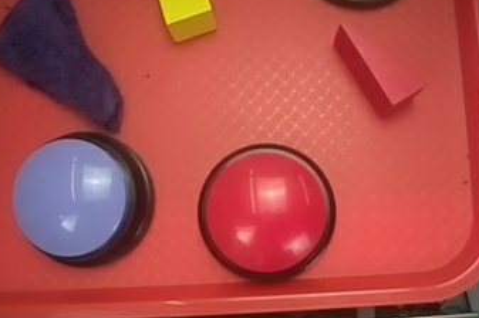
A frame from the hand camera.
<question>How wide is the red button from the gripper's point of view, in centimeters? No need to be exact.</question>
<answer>8 centimeters</answer>
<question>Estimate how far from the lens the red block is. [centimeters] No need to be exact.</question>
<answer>30 centimeters</answer>
